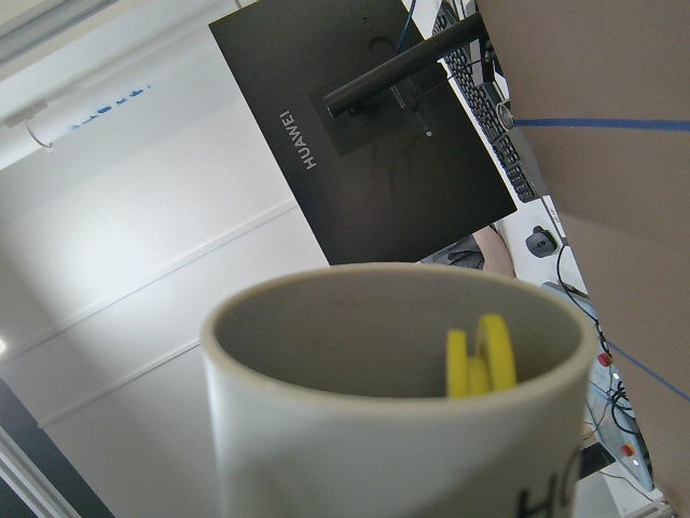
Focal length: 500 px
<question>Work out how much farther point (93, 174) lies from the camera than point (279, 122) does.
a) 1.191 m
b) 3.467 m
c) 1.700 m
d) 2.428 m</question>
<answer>c</answer>
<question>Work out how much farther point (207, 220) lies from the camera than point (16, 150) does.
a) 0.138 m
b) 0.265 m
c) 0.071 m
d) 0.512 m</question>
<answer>d</answer>
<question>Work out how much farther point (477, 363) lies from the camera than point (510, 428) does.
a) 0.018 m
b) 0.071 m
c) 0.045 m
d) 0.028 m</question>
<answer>c</answer>
